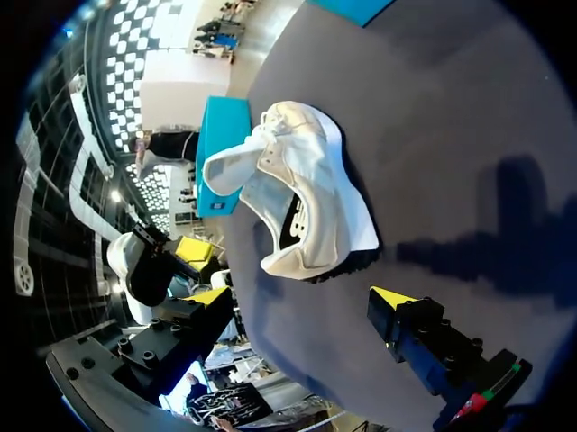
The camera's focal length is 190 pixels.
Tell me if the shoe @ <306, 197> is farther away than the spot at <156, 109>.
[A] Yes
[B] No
B
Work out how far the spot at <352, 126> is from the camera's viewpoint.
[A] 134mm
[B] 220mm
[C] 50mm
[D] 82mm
B
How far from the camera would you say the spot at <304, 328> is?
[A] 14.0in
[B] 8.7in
A
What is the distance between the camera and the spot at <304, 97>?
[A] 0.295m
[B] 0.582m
A
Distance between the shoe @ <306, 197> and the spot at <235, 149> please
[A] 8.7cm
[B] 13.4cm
A
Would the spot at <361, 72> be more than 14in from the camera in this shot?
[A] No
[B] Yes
A
